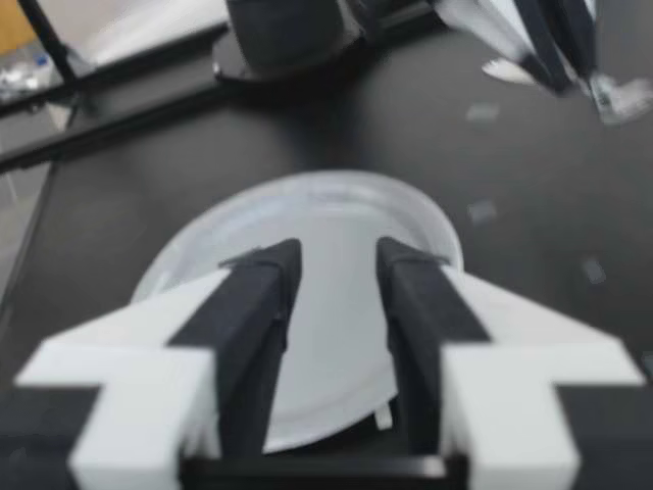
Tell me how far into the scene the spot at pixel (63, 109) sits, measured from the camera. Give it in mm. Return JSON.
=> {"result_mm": 884}
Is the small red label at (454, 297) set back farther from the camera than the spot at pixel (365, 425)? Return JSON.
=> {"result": null}
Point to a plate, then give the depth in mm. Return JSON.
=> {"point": [327, 204], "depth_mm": 547}
